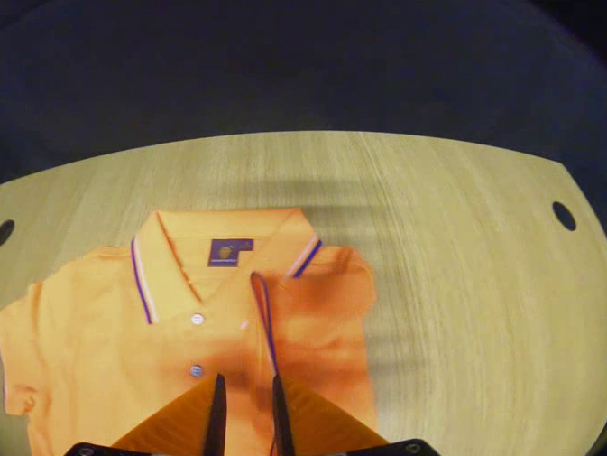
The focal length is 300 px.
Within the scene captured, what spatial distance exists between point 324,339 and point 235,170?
22.9cm

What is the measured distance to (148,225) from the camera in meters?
0.25

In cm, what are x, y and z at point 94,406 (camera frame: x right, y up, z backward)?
(-16.8, -16.8, -14.8)

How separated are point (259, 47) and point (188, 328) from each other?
309 millimetres

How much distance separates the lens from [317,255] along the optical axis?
0.25 m

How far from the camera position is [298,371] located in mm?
191

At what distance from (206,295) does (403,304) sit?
0.17 meters

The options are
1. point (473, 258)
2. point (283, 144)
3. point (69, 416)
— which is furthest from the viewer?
point (283, 144)

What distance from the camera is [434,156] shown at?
0.36 metres

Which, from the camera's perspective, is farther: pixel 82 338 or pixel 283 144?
pixel 283 144

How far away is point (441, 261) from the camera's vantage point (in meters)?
0.26

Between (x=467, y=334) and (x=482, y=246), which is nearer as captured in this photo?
(x=467, y=334)

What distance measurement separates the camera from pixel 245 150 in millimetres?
347

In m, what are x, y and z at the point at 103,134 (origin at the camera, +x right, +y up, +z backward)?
(-0.270, 0.162, -0.319)

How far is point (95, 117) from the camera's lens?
0.940ft

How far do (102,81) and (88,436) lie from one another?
16.70 inches

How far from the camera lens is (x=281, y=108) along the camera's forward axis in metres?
0.32

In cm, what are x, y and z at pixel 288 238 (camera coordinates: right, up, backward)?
(-1.3, -1.1, -25.3)

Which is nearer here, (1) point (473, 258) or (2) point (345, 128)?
(1) point (473, 258)

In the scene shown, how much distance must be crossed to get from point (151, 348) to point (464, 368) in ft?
0.89

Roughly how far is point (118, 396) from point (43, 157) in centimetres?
44.0

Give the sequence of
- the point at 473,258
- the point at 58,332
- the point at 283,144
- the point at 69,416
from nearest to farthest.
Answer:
the point at 69,416 → the point at 58,332 → the point at 473,258 → the point at 283,144

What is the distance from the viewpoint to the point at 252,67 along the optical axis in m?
0.26
